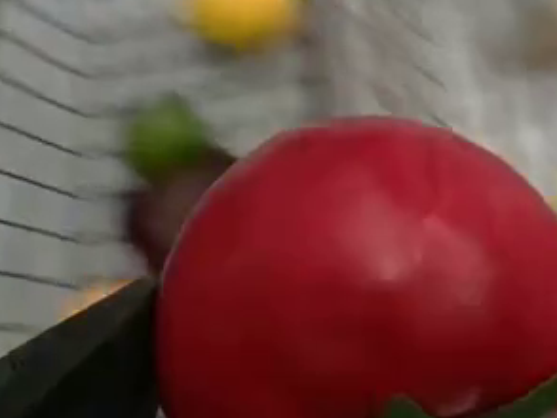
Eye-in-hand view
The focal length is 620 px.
0.04 m: is the red tomato @ (379, 310) farther than that from the camera?
A) Yes
B) No
Answer:
A)
Do you think point (316, 73) or point (508, 261) is closer to the camera?
A) point (316, 73)
B) point (508, 261)
Answer:
B)
Determine whether point (516, 101) is positioned at a distance of less than 0.23 m from the camera.
A) No
B) Yes
Answer:
A)
Say the depth of point (466, 71).
A) 0.345 m
B) 0.561 m
Answer:
A)
How far does point (392, 301) lie from the point of view of this shot?
A) 0.074 m
B) 0.036 m
C) 0.149 m
D) 0.018 m
Answer:
A)
Please report the distance between the lens and point (457, 409).
A) 0.076 m
B) 0.040 m
C) 0.143 m
Answer:
A)
